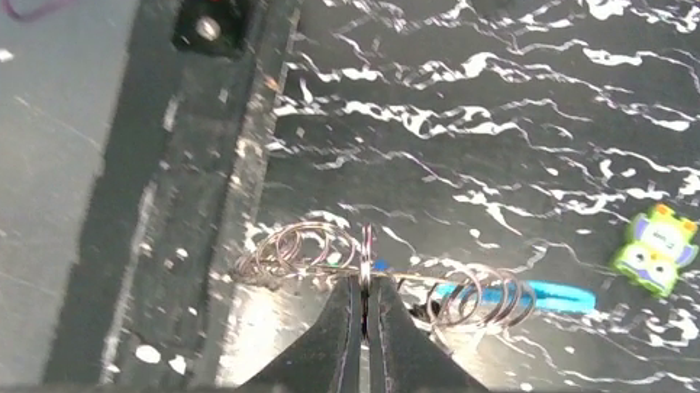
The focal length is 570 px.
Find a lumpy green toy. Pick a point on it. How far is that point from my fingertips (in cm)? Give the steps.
Where the fingertips would meet: at (367, 291), depth ≈ 14.9 cm
Lumpy green toy: at (660, 250), depth ≈ 47.6 cm
Ahead = object depth - fingertip depth = 47.6 - 14.9 = 32.7 cm
Right of the fingertips ≈ 24.3 cm
Down from the fingertips ≈ 0.9 cm
Straight-line distance = √(ahead² + right² + down²) = √(32.7² + 24.3² + 0.9²) = 40.8 cm
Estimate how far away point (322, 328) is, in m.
0.106
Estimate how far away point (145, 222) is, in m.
0.509
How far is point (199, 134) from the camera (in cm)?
52.6
